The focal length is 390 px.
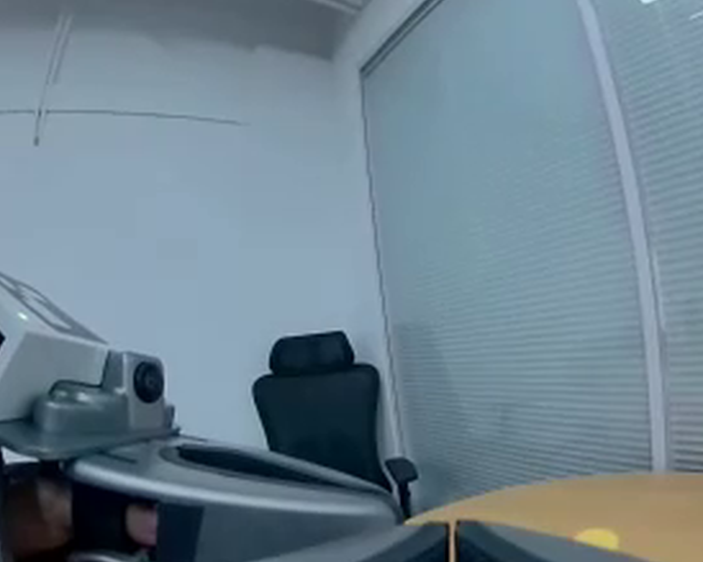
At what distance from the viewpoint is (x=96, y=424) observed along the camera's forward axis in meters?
0.131

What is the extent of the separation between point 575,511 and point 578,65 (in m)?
1.034

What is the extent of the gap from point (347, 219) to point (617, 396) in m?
1.423

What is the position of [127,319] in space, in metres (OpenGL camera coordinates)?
(-0.867, -0.130, -1.461)

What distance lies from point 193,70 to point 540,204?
1.651 meters

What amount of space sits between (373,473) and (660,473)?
3.596ft

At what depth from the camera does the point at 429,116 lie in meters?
1.352

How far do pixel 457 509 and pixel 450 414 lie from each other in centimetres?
61.8

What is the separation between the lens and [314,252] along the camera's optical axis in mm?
1797

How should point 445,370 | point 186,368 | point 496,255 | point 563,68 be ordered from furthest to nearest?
1. point 186,368
2. point 445,370
3. point 496,255
4. point 563,68

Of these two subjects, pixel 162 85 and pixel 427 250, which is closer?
pixel 427 250

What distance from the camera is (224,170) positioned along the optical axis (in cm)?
170.9

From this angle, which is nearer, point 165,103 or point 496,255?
point 496,255

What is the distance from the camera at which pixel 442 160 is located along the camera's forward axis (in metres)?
1.290

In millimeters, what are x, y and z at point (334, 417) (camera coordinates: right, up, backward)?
(-79, -540, -1517)

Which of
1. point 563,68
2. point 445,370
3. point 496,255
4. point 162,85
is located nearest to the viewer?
point 563,68

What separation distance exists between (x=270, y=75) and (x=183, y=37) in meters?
0.457

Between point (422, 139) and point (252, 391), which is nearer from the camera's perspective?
point (422, 139)

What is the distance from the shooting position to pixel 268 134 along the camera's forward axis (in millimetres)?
1816

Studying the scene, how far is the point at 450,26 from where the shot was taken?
124.5 cm

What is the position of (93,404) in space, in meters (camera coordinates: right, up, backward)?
(-0.097, -0.042, -0.134)

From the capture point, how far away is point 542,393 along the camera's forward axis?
0.928 m

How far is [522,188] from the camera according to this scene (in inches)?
39.07
